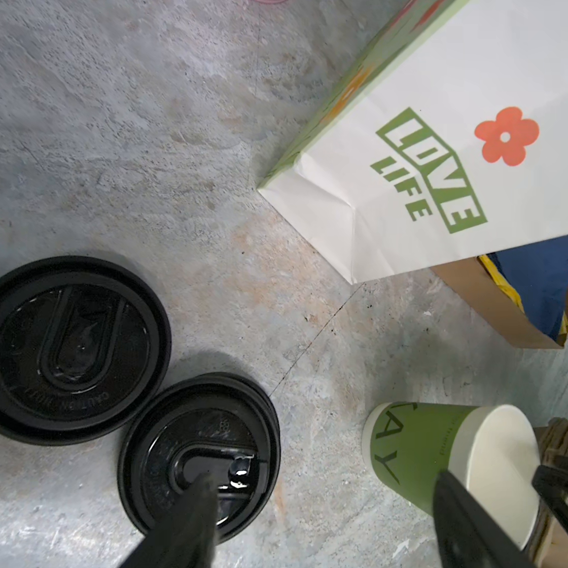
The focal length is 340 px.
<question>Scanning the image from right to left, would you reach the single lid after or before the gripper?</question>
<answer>after</answer>
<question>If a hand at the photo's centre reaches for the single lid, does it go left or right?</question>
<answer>left</answer>
